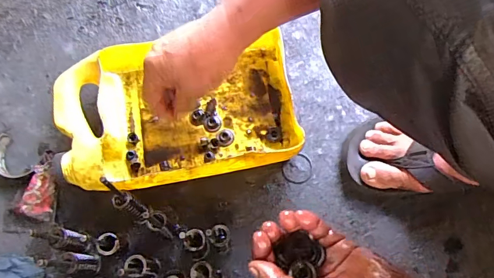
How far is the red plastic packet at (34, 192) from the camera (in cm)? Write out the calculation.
Endpoints: (49, 164), (25, 215)
Real size ≈ 6.9 cm
Apparent size = √((49 - 25)² + (215 - 164)²) = 56 px
Focal length ≈ 390 px
Distance from the camera = focal length · real size / apparent size = 390 · 6.9 / 56 = 48.1 cm
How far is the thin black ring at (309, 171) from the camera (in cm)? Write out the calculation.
Endpoints: (284, 179), (311, 160)
Real size ≈ 4.2 cm
Apparent size = √((311 - 284)² + (179 - 160)²) = 33 px
Distance from the camera = focal length · real size / apparent size = 390 · 4.2 / 33 = 49.6 cm
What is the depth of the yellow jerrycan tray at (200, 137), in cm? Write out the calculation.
Endpoints: (57, 128), (291, 90)
Real size ≈ 30.2 cm
Apparent size = √((291 - 57)² + (128 - 90)²) = 237 px
Distance from the camera = focal length · real size / apparent size = 390 · 30.2 / 237 = 49.7 cm
